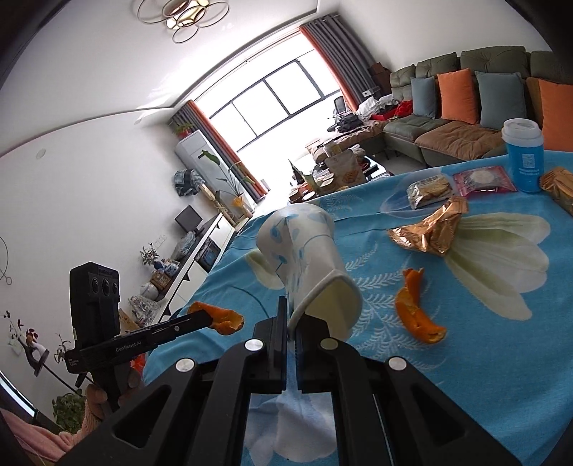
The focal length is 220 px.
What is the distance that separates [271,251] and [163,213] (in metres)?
2.793

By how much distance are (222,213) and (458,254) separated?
3058mm

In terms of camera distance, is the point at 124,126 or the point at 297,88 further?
the point at 297,88

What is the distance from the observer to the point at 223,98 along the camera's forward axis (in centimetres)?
370.7

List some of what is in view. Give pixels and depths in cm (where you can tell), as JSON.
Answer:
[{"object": "crushed white paper cup", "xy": [304, 262], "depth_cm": 10.4}, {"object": "blue lidded cup", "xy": [525, 158]}, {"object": "crumpled gold wrapper", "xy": [430, 233], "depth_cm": 15.9}]

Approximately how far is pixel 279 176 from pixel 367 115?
8.076 feet

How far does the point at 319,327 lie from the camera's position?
0.092m

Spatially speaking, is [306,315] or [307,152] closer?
[306,315]

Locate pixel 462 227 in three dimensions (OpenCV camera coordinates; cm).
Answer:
(16.1, -1.9, 15.8)

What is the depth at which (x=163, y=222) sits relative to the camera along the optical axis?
2.357 m

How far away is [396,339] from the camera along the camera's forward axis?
139 millimetres

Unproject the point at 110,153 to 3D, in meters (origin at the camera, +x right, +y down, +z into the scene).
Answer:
(-2.183, -1.152, 1.843)

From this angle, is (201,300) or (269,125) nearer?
(201,300)

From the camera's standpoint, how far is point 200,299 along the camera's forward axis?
1.227 ft

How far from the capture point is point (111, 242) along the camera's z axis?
5.317 ft

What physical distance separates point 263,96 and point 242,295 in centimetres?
490.2

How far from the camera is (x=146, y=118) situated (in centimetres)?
232.0

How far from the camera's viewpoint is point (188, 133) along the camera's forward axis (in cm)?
293.5
